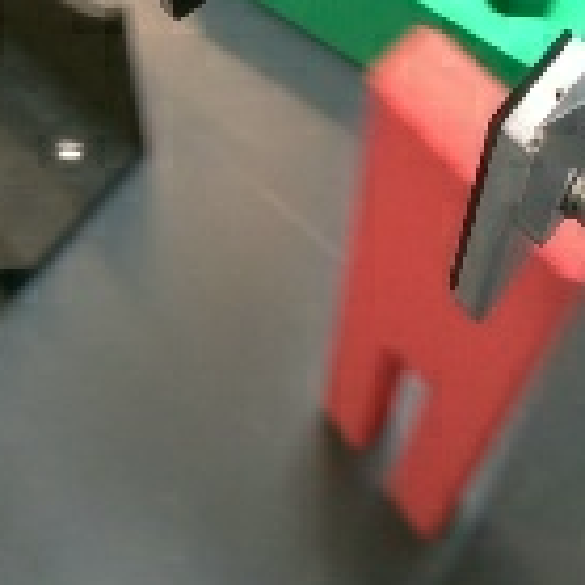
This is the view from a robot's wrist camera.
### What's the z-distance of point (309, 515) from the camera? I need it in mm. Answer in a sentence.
In this image, the depth of point (309, 515) is roughly 274 millimeters.

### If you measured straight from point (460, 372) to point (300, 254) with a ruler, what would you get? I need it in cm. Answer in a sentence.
Point (460, 372) and point (300, 254) are 13.7 centimeters apart.

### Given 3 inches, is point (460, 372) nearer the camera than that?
No

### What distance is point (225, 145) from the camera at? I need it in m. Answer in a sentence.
In this image, the depth of point (225, 145) is roughly 0.347 meters.

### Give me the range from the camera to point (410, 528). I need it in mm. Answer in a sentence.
The z-distance from the camera to point (410, 528) is 273 millimeters.

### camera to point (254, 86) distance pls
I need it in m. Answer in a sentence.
Measured from the camera, point (254, 86) is 0.365 meters away.

